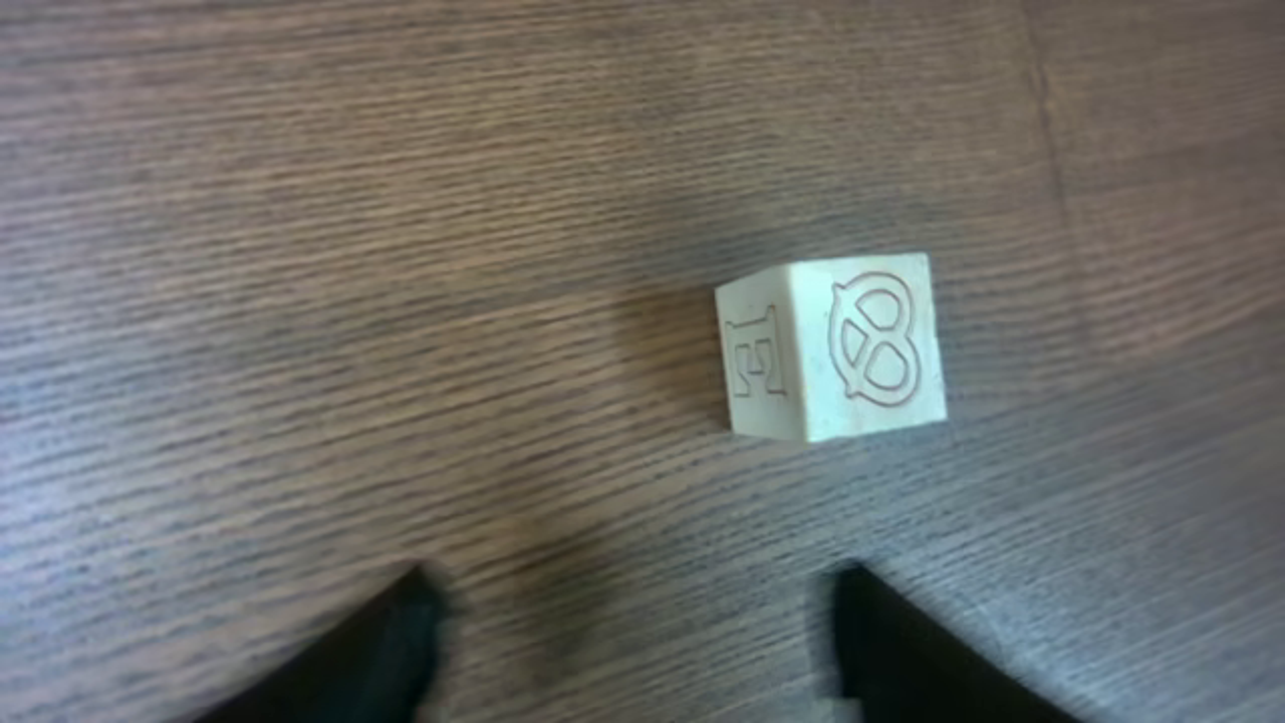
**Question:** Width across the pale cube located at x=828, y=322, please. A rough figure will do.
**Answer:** Maybe 0.04m.

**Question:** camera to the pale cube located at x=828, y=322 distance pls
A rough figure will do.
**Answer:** About 0.11m from the camera.

